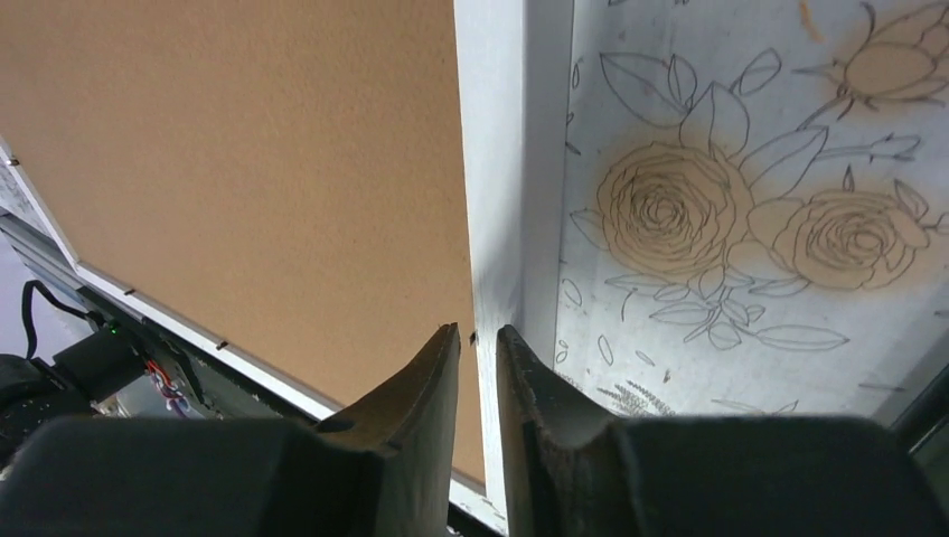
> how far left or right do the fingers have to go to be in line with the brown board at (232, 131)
That's 10.0 cm left.
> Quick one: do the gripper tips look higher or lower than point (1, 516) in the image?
The gripper tips are higher in the image.
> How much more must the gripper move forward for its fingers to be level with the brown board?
I'd say 8.8 cm.
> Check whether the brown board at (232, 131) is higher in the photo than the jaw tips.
Yes.
